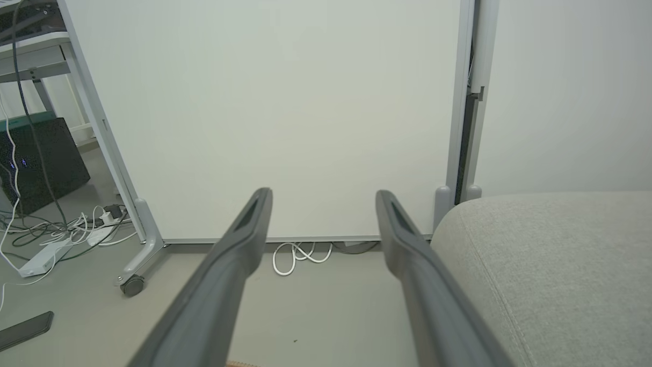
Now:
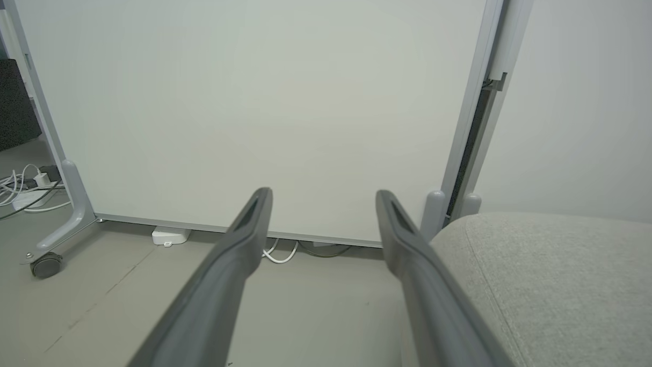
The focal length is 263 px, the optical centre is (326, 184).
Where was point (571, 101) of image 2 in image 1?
[543, 99]
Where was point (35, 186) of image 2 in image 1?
[102, 224]
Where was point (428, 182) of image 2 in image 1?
[433, 179]
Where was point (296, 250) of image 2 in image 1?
[331, 250]
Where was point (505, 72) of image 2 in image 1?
[482, 86]
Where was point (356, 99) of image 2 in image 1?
[366, 122]
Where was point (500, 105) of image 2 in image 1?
[483, 111]
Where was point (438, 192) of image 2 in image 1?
[444, 187]
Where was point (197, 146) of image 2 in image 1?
[244, 174]
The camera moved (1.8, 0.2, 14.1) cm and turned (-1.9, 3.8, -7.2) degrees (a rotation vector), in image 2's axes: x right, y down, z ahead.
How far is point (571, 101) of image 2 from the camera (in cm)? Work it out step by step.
Match in image 1: (543, 99)
Lens distortion: too large to triangulate
Depth ≈ 48.9 cm
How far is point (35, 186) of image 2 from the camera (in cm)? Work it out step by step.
Match in image 1: (102, 224)
Lens distortion: too large to triangulate
Depth ≈ 98.6 cm
